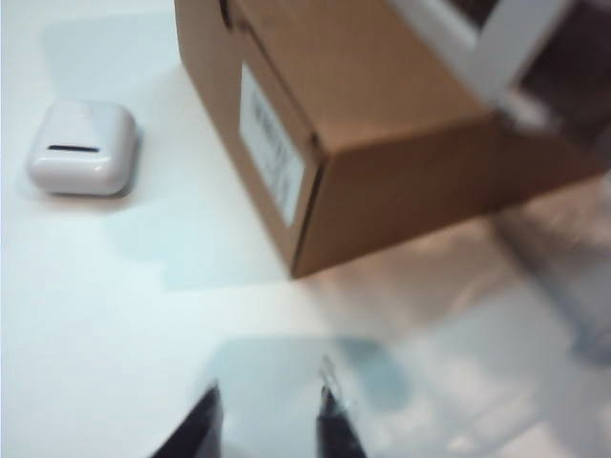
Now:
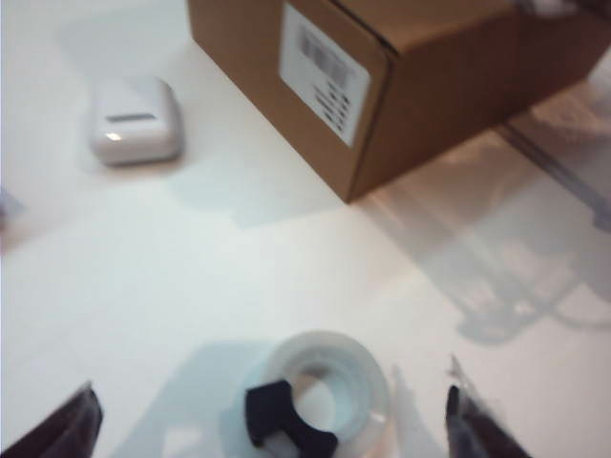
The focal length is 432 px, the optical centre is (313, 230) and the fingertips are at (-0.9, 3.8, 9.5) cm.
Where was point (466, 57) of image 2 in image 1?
[430, 160]
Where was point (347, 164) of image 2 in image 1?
[289, 242]
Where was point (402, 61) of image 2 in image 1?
[333, 162]
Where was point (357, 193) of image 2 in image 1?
[304, 271]
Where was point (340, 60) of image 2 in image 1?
[283, 141]
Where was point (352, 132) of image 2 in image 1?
[292, 214]
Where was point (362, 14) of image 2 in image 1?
[306, 102]
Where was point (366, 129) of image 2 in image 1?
[303, 215]
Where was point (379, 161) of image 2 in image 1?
[323, 246]
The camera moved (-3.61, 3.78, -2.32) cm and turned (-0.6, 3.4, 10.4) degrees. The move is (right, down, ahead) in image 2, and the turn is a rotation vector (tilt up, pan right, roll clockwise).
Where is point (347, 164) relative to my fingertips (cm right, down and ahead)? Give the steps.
Same point in image 1: (289, 242)
Lens distortion: small
Corrected for the turn = (289, 242) rotated by (0.6, -3.4, -10.4) degrees = (265, 244)
Disparity in x = 265 - 347 = -82 px
Pixels from centre = 265 - 313 = -48 px
Depth = (focal length × move right - pixels from centre × move ahead) / disparity = (432 × (-3.61) - (-48) × (-2.32)) / (-82) = (-1559.52 - 111.36) / (-82) = -1670.88 / (-82) = 20.4 cm
Right of the camera = (x - centre x) × depth / focal length = (347 - 313) × 20.4 / 432 = 1.6 cm
Down from the camera = (y - centre y) × depth / focal length = (164 - 230) × 20.4 / 432 = -3.1 cm
Offset = (right, down, depth) - fingertips = (1.6, -3.1, 20.4) - (-0.9, 3.8, 9.5) = (2.5, -6.9, 10.9) cm
Would closing now pinch that exact spot? no
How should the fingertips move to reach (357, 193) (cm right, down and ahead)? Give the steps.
Same point in image 1: (304, 271)
Lens distortion: small
Corrected for the turn = (304, 271) rotated by (0.6, -3.4, -10.4) degrees = (286, 270)
Disparity in y = 270 - 193 = 77 px
Pixels from centre = 270 - 230 = 40 px
Depth = (focal length × move down - pixels from centre × move ahead) / disparity = (432 × 3.78 - 40 × (-2.32)) / 77 = (1632.96 - (-92.8)) / 77 = 1725.76 / 77 = 22.4 cm
Right of the camera = (x - centre x) × depth / focal length = (357 - 313) × 22.4 / 432 = 2.3 cm
Down from the camera = (y - centre y) × depth / focal length = (193 - 230) × 22.4 / 432 = -1.9 cm
Offset = (right, down, depth) - fingertips = (2.3, -1.9, 22.4) - (-0.9, 3.8, 9.5) = (3.2, -5.7, 12.9) cm
Would closing now pinch that exact spot? no
